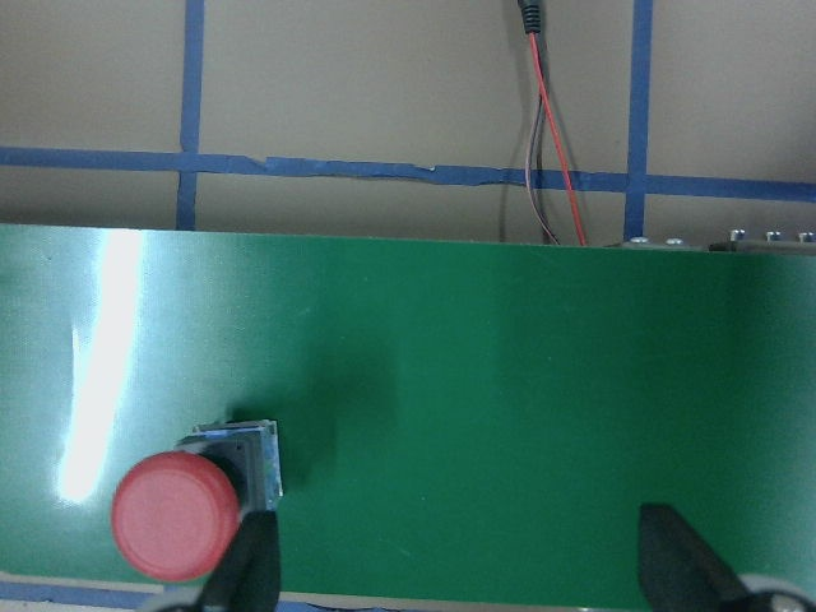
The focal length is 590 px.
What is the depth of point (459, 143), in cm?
31.2
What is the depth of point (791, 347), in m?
0.241
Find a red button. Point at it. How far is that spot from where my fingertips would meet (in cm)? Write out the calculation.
Where the fingertips would meet: at (454, 519), depth ~ 16.0 cm
Red button: at (174, 517), depth ~ 19.7 cm
Ahead = object depth - fingertip depth = 19.7 - 16.0 = 3.7 cm
Right of the fingertips ~ -9.1 cm
Down from the fingertips ~ 1.3 cm
Straight-line distance = sqrt(ahead**2 + right**2 + down**2) = sqrt(3.7**2 + (-9.1)**2 + 1.3**2) = 9.9 cm
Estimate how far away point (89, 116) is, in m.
0.317
